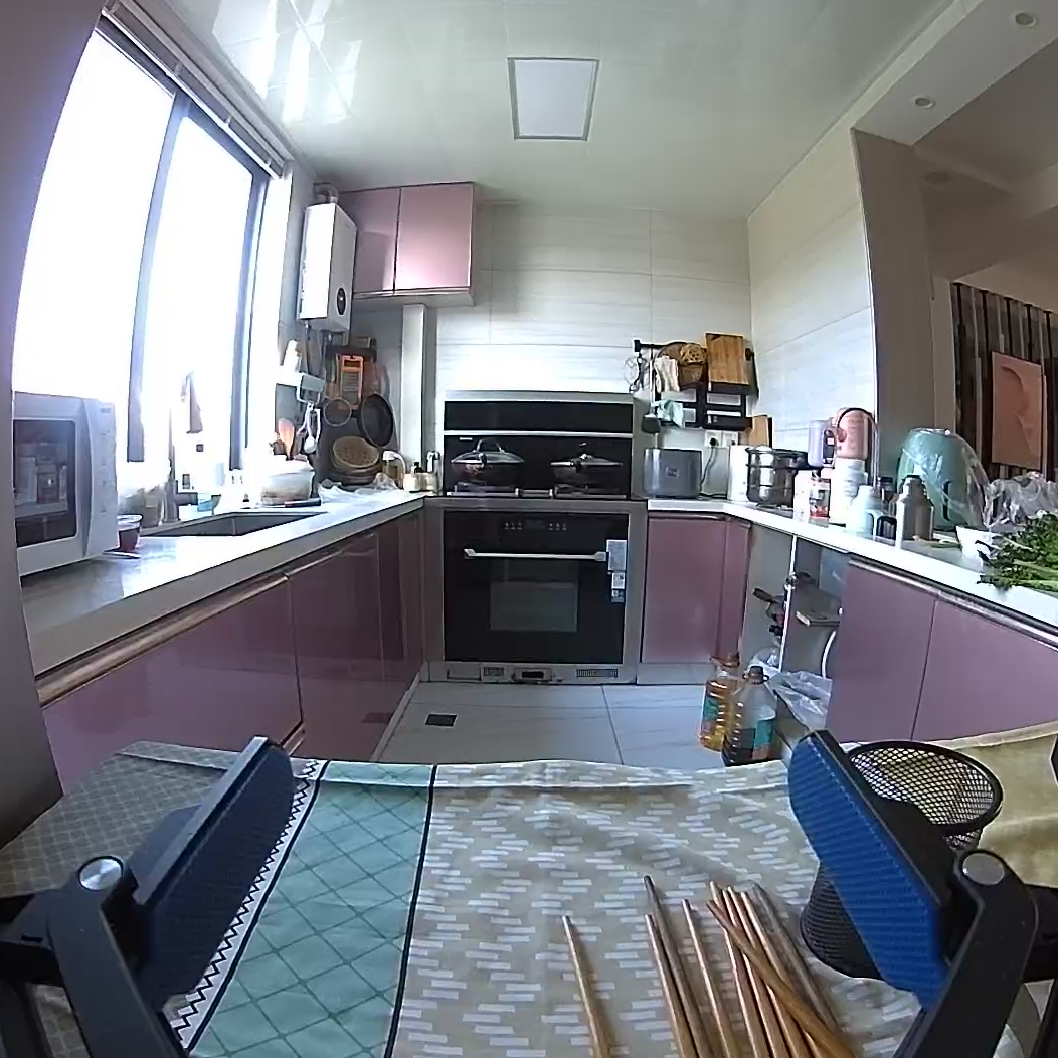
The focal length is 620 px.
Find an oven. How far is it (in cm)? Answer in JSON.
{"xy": [536, 589], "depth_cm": 251.7}
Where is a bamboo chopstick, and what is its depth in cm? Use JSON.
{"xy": [682, 1025], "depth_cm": 20.7}
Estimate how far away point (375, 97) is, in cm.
168.3
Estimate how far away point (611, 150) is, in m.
2.125
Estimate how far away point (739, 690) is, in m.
1.835
